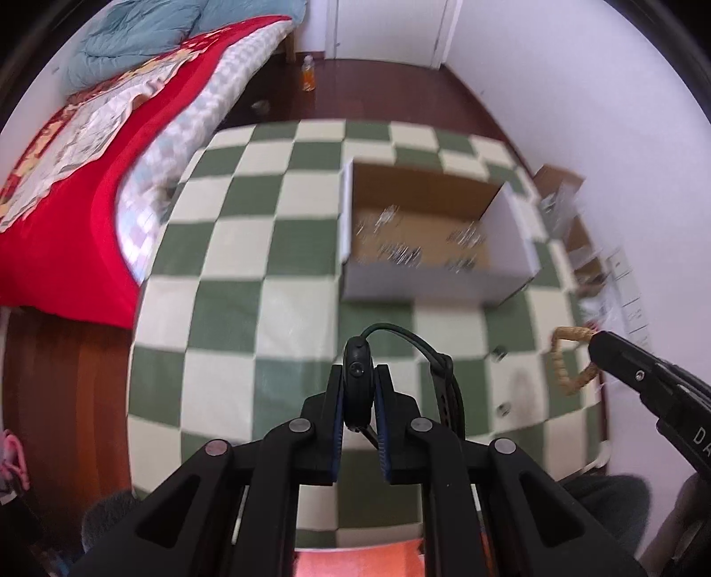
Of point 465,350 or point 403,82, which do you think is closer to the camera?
point 465,350

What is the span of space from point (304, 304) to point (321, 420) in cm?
18.2

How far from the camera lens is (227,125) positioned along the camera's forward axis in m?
1.045

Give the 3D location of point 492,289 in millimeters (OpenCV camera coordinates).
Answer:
(131, -11, 242)

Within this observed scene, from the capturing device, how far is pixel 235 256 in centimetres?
27.3

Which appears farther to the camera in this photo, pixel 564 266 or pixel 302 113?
pixel 302 113

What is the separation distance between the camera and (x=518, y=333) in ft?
0.872

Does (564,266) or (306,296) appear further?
(564,266)

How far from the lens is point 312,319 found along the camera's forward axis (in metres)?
0.254

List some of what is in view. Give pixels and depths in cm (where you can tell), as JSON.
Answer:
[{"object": "red blanket", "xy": [67, 187]}, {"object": "open white cardboard box", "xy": [427, 240], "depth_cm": 29.9}, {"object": "bracelet", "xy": [560, 360]}, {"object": "black watch", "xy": [358, 373], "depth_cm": 10.1}]

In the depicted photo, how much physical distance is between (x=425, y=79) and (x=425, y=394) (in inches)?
83.73

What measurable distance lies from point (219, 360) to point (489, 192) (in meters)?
0.338

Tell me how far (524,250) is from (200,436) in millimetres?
356

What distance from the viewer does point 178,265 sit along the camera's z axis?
26.3 centimetres

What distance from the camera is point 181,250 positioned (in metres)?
0.271

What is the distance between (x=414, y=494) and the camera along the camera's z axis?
0.646ft

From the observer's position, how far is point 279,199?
0.308m

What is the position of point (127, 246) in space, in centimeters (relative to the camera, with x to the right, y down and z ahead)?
(-33.8, -8.1, 28.9)
